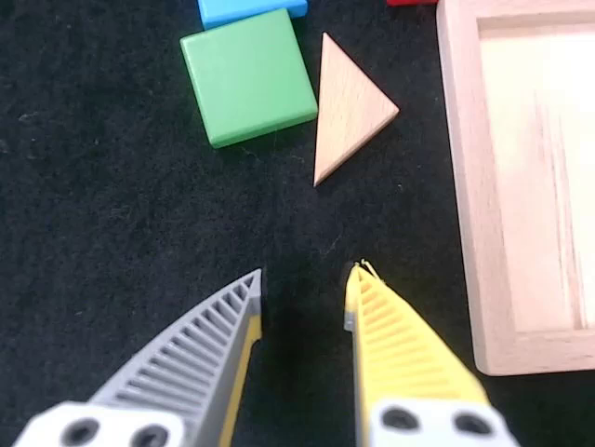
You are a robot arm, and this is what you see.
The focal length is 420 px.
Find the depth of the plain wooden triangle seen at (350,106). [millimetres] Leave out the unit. 131
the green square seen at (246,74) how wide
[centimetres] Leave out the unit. 3.5
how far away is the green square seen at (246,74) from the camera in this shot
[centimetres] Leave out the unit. 13.1
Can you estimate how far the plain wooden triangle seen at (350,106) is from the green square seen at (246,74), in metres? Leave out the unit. 0.033
